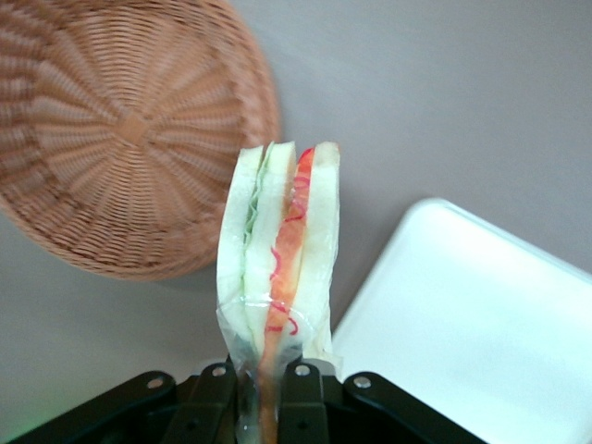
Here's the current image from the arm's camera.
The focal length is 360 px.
nearest pick (the sandwich seen at (281,250), the cream tray seen at (480,315)) ... sandwich
farther one between the basket seen at (120,139) and the spot at pixel (73,296) ... spot at pixel (73,296)
camera depth of the spot at pixel (263,385) (centimeters) ... 12.2
the spot at pixel (202,174) depth estimate (centimeters) ... 37.1
the spot at pixel (194,60) distance from viewpoint (centimeters) ... 33.9
distance from camera to the spot at pixel (459,204) (centimeters) ... 38.8
lens-to-spot at pixel (171,167) distance (centimeters) ... 37.0
the spot at pixel (465,279) depth value (centimeters) ... 41.2
